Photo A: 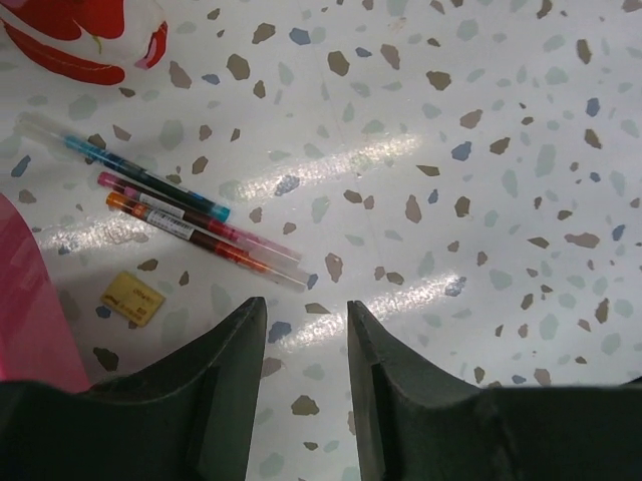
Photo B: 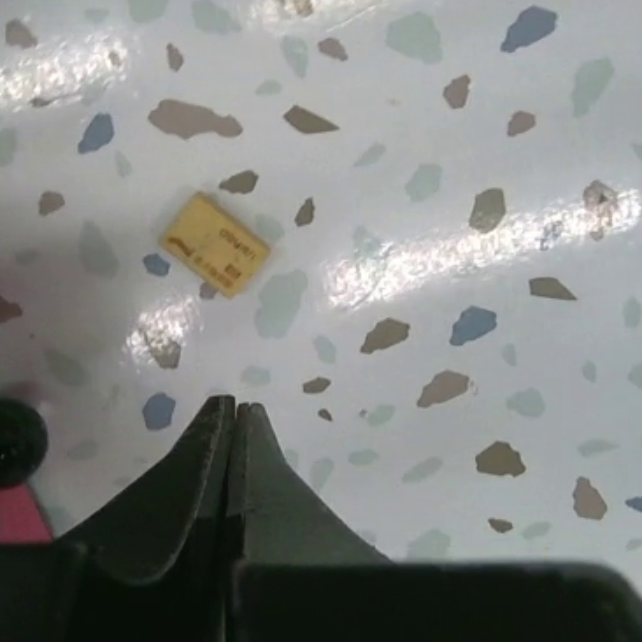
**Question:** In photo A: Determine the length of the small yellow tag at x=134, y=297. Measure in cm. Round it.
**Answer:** 3 centimeters

